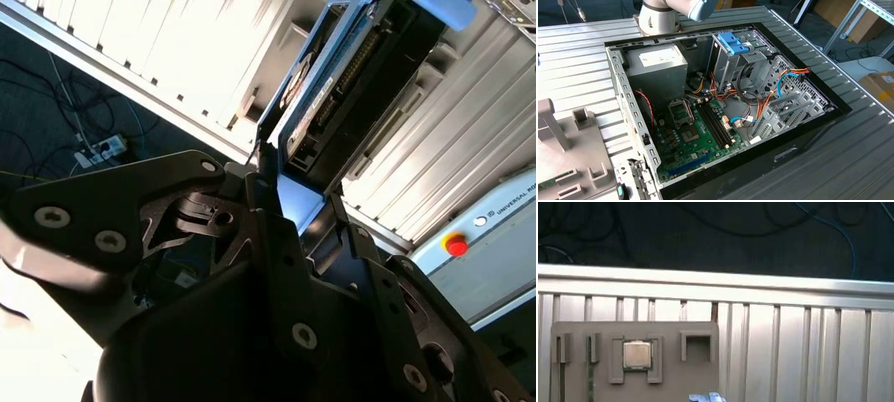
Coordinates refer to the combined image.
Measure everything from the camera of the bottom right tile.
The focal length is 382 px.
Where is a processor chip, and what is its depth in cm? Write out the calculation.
Pixel: (636, 355)
Edges: (637, 341), (637, 369)
Size in the image = 369 - 341 = 28 px
Real size ≈ 3.5 cm
Distance from the camera = focal length * real size / size in the image = 382 * 3.5 / 28 = 47.8 cm
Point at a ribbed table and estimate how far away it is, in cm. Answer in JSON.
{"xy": [869, 398], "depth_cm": 49.1}
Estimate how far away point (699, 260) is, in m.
1.302
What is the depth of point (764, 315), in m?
0.486
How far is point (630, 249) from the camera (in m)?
1.297
